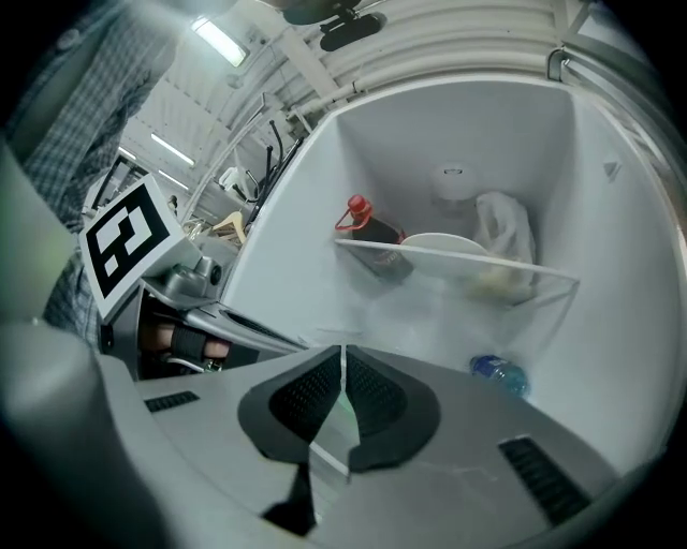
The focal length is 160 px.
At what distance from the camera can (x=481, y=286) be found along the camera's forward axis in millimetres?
311

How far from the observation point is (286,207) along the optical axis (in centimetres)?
23.4

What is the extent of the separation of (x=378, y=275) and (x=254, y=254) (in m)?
0.371

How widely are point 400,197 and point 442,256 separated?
271 mm

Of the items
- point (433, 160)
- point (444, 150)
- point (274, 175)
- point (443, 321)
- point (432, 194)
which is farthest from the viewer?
point (274, 175)

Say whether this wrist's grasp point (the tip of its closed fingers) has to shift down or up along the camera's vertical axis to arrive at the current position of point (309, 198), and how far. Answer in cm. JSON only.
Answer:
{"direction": "up", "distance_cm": 17.8}

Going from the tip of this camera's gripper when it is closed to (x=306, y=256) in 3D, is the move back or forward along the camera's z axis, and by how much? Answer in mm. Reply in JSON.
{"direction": "forward", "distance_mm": 175}

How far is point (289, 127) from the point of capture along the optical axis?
51.34 inches

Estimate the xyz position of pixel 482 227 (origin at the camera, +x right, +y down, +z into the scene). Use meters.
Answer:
(0.298, -0.093, 0.281)

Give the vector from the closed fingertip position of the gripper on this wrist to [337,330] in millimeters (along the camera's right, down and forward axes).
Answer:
(-8, 96, 289)

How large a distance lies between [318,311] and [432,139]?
0.404 metres

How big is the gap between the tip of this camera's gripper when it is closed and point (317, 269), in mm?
213

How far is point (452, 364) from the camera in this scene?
13.85 inches

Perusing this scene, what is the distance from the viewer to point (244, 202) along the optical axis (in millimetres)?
918

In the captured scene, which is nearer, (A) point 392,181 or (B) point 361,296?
(A) point 392,181

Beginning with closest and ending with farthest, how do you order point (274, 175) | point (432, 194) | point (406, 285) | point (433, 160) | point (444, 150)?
point (444, 150) → point (433, 160) → point (432, 194) → point (406, 285) → point (274, 175)

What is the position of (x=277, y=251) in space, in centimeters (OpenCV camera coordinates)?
(-10.0, -3.0, 23.6)

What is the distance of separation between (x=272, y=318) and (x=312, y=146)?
30.4 cm

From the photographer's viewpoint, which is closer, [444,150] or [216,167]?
[444,150]

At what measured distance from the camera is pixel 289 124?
1291mm

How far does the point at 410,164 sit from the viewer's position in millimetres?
306

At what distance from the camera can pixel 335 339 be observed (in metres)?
0.392

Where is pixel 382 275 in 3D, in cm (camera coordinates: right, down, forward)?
(11.9, 1.1, 48.8)

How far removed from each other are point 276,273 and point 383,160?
13.10 inches

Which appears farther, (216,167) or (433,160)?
(216,167)

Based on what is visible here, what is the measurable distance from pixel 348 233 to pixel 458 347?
1.364ft

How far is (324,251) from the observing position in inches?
12.39
